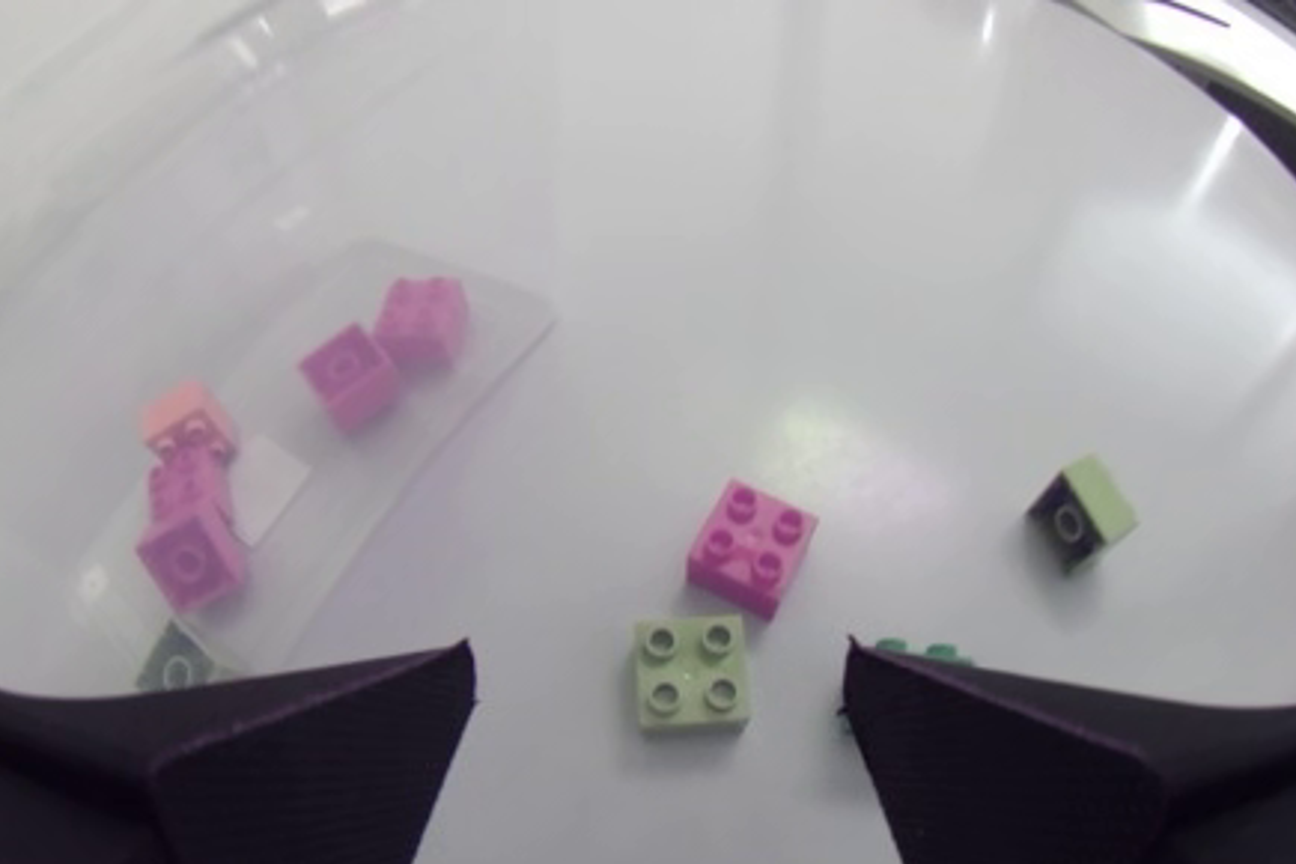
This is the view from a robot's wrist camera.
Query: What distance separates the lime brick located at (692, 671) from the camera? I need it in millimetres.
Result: Close to 187 mm.
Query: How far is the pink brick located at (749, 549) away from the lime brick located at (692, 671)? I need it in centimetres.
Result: Looks like 4.2 cm.
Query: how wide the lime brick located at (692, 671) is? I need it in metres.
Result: That'd be about 0.031 m.
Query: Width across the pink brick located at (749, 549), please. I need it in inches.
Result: 1.2 in or so.
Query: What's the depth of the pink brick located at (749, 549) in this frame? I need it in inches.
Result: The depth is 8.1 in.
